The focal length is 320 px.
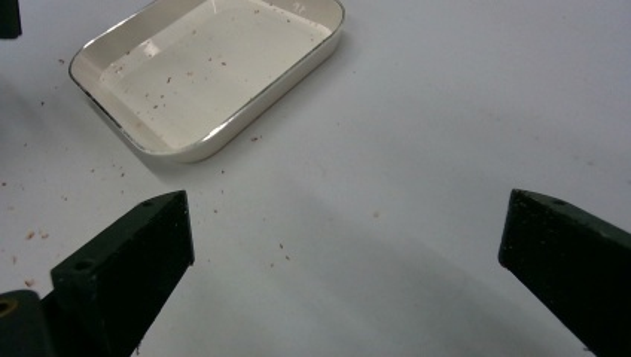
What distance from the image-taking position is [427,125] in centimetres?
16.7

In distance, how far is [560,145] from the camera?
0.15m

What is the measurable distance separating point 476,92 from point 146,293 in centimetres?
17.6

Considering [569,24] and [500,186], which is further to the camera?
[569,24]

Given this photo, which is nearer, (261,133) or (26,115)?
(261,133)

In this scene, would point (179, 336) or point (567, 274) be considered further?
point (179, 336)

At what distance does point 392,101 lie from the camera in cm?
17.9

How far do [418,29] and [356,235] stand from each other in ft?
0.48

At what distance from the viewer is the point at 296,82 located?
0.19m

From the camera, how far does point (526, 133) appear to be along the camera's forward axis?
155mm

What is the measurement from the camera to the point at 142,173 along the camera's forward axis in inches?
7.11

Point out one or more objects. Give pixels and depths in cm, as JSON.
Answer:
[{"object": "tray", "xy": [313, 51], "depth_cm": 18.3}]

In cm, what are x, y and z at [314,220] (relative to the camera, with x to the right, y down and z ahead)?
(0.0, 2.0, 14.8)

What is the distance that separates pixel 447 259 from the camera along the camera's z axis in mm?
130

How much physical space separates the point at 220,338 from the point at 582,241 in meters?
0.12

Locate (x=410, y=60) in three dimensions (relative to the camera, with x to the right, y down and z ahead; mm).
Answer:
(57, -71, 194)

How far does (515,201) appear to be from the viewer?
0.08 m

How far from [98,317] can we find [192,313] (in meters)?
0.08
